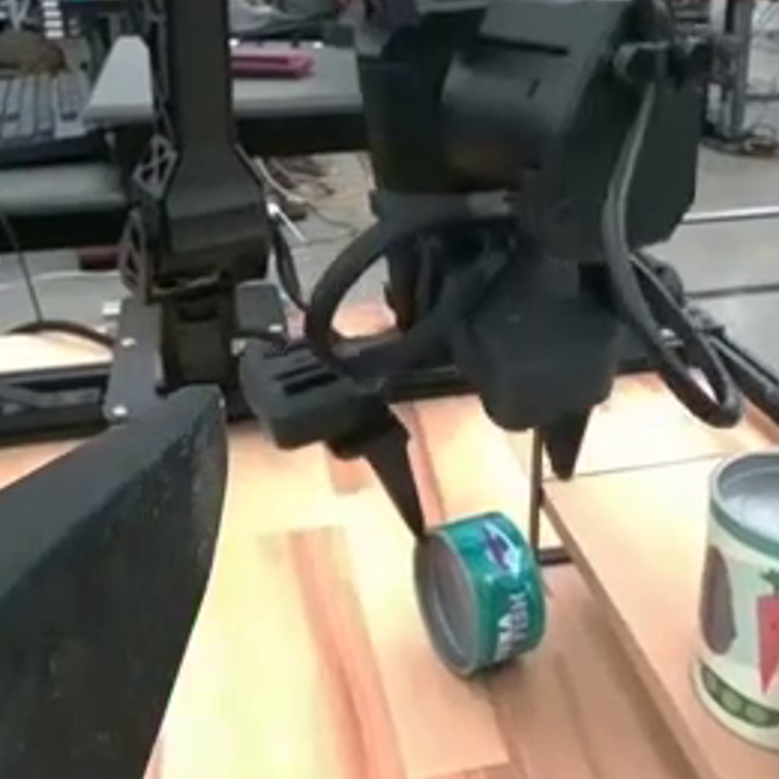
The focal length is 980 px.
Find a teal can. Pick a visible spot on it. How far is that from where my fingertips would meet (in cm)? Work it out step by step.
Where the fingertips would meet: pixel (543, 419), depth ≈ 10.9 cm
Teal can: pixel (477, 567), depth ≈ 41.0 cm
Ahead = object depth − fingertip depth = 41.0 − 10.9 = 30.1 cm
Right of the fingertips ≈ 0.2 cm
Down from the fingertips ≈ 11.4 cm
Total distance = √(ahead² + right² + down²) = √(30.1² + 0.2² + 11.4²) = 32.2 cm
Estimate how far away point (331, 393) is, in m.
0.356
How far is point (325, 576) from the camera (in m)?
0.495
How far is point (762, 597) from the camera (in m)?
0.317
